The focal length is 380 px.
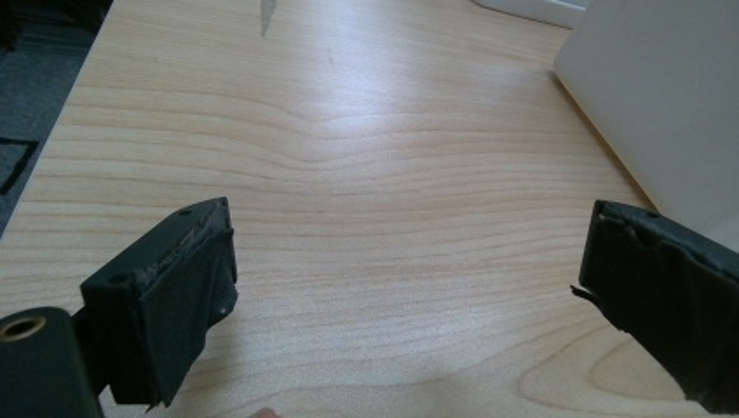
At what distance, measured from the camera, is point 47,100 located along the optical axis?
3.654ft

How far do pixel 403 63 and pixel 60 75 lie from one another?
1.389m

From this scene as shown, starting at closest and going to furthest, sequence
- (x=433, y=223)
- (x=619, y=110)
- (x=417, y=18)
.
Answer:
(x=433, y=223) < (x=619, y=110) < (x=417, y=18)

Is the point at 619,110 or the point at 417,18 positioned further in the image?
the point at 417,18

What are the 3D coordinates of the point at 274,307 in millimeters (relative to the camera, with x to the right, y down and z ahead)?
(-35, 36, 138)

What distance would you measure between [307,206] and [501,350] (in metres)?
0.101

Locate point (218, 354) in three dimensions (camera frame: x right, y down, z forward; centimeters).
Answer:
(-4.9, 4.7, 12.3)

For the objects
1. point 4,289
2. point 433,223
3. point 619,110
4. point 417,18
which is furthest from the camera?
point 417,18

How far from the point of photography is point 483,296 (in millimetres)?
165

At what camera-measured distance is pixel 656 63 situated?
9.10 inches

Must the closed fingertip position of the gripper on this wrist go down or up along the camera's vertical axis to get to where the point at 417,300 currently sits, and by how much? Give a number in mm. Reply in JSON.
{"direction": "down", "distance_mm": 30}

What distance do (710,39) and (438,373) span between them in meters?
0.230

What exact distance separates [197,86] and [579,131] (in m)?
0.260

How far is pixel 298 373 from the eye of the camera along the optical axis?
12.6 cm

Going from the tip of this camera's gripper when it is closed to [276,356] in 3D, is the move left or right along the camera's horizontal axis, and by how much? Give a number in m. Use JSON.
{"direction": "left", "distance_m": 0.041}

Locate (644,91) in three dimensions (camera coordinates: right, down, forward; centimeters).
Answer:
(17.4, -7.5, 23.8)

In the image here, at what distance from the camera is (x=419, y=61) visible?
0.922ft

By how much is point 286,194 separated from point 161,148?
0.194ft

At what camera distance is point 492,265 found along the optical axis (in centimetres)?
17.7

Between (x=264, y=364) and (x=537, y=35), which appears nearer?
(x=264, y=364)

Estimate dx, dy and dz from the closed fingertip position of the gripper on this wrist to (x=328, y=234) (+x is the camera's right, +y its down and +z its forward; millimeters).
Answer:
(-27, 3, 50)

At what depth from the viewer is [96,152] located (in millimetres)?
158

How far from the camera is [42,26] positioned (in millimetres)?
1301

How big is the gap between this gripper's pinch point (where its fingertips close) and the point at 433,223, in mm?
74

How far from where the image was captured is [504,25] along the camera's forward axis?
376 millimetres

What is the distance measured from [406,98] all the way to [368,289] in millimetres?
142
